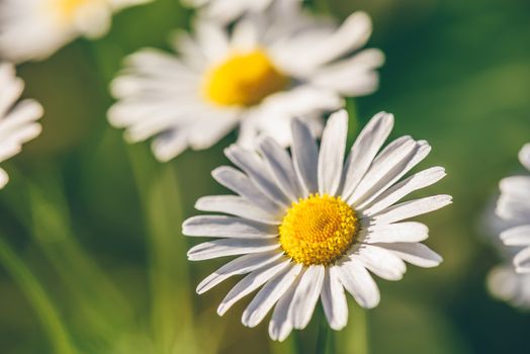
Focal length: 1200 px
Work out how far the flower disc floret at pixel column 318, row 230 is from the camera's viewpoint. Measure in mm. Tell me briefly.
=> Depth: 178 millimeters.
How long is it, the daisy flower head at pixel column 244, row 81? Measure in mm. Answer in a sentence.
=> I'd say 54 millimeters.
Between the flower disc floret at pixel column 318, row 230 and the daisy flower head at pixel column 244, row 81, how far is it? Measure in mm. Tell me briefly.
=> Best guess: 60 millimeters.
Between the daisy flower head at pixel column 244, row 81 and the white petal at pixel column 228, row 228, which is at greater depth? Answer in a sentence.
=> That would be the daisy flower head.
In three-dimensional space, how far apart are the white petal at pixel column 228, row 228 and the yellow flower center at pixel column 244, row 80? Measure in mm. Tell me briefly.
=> approx 57 millimeters
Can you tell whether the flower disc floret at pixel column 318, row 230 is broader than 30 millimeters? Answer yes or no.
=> no
